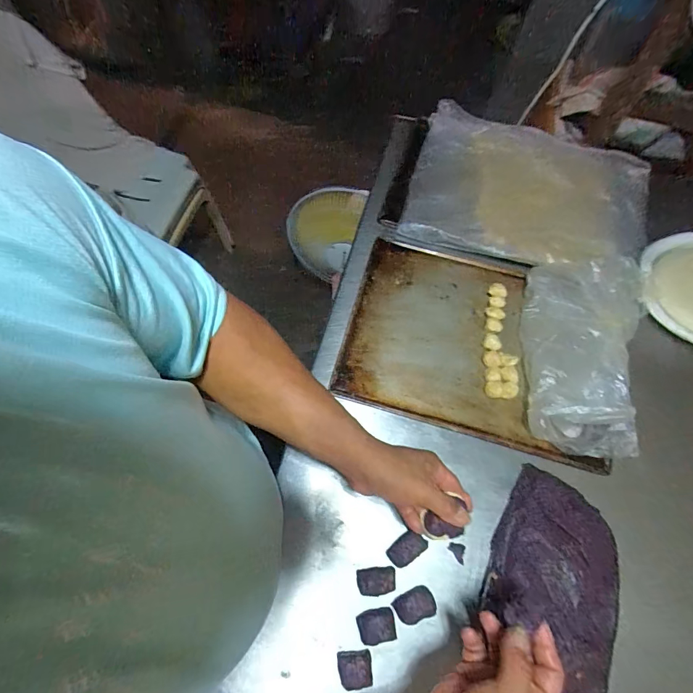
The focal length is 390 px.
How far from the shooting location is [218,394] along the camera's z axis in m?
0.39

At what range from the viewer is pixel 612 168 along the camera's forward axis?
0.83 metres

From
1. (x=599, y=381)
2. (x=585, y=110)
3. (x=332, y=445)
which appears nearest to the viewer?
(x=332, y=445)

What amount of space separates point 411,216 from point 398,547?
578 millimetres

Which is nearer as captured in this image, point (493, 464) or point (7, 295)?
point (7, 295)

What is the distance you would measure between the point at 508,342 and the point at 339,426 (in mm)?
429

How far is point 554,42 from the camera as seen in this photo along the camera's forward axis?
0.83 meters

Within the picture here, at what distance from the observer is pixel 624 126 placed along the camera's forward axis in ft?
3.49

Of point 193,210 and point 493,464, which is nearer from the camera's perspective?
point 493,464

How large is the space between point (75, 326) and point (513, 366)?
614mm

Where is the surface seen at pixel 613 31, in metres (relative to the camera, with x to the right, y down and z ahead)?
(0.742, -0.876, 1.085)

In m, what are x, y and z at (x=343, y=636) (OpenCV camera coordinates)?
(-0.004, 0.379, 0.510)

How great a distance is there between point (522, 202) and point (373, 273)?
313 mm

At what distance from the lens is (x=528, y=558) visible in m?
0.49

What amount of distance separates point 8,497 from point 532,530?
0.55m

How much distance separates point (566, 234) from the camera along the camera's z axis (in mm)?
755

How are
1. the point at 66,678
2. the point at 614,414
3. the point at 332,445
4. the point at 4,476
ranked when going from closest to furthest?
the point at 4,476
the point at 66,678
the point at 332,445
the point at 614,414

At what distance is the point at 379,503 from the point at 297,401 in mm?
269

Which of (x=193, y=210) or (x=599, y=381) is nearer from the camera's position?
(x=599, y=381)

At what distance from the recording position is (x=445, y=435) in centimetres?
61.3

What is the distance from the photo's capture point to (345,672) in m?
0.48

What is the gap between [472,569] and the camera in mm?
543

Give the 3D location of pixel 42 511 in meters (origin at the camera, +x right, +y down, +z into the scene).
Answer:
(-0.128, 0.069, 0.163)
